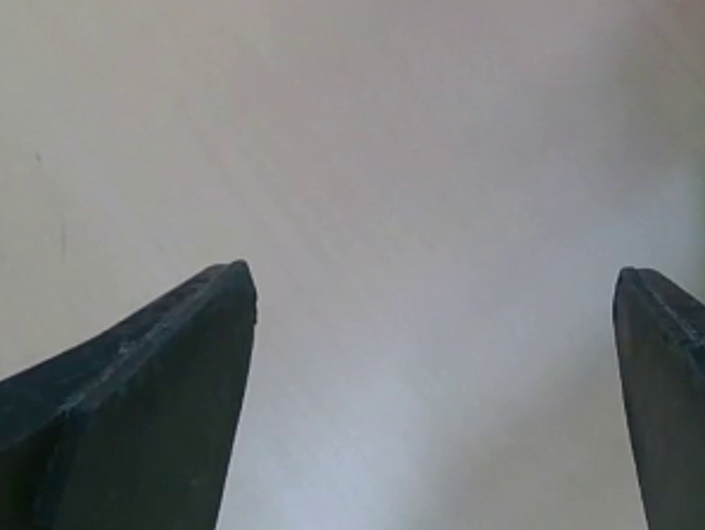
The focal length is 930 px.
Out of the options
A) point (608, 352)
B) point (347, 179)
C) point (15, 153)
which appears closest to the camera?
point (608, 352)

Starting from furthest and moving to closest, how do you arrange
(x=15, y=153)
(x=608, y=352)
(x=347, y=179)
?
(x=15, y=153) > (x=347, y=179) > (x=608, y=352)

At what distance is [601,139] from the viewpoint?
31.8 cm

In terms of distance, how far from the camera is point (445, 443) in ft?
1.03

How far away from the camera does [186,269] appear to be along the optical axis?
34.1 cm

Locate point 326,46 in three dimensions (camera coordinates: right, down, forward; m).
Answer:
(-0.009, -0.081, 0.343)

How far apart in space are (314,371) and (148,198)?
8.9 centimetres

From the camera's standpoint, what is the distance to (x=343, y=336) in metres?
0.33

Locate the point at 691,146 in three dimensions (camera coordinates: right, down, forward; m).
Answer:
(0.119, -0.041, 0.311)

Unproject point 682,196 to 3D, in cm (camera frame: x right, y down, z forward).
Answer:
(11.4, -2.3, 31.0)

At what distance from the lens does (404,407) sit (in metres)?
0.32

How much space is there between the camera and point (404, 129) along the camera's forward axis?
13.09 inches

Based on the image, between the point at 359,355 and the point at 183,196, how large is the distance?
87 millimetres

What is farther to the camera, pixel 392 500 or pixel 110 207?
pixel 110 207

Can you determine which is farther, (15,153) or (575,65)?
(15,153)

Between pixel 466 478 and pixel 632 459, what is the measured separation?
5.5 cm

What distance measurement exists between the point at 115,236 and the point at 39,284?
32 mm

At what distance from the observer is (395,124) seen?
0.33 metres

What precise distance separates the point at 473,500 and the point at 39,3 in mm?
247

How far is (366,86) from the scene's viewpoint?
13.29 inches

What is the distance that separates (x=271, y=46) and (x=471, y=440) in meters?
0.16

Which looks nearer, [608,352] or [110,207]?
[608,352]

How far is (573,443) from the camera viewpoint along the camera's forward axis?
306 millimetres
